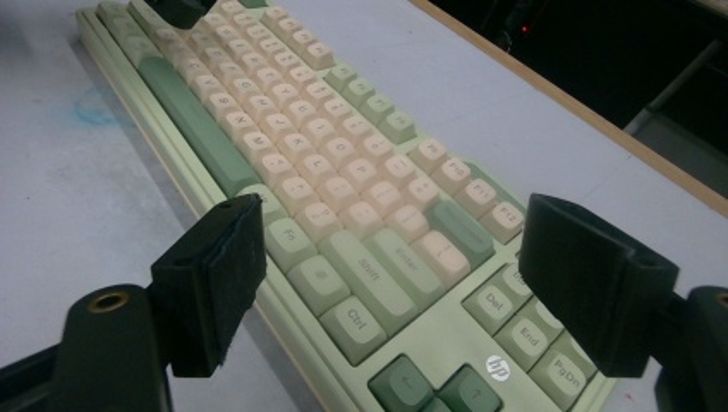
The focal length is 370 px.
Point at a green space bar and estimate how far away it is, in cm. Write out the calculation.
Location: (230, 170)
Edge pixels: (182, 134), (208, 115)
Span in pixels = √((208 − 182)² + (134 − 115)²) = 32 px
Real span ≈ 1.7 cm
Depth = focal length × real span ÷ span in pixels = 370 × 1.7 ÷ 32 = 19.7 cm
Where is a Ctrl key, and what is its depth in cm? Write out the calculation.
Location: (354, 330)
Edge pixels: (337, 306), (370, 350)
Span in pixels = √((370 − 337)² + (350 − 306)²) = 55 px
Real span ≈ 2.1 cm
Depth = focal length × real span ÷ span in pixels = 370 × 2.1 ÷ 55 = 14.1 cm
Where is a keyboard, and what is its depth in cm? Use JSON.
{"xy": [416, 330], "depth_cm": 15.4}
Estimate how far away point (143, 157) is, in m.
0.207
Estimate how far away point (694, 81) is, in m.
1.244
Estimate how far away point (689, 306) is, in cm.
6.2
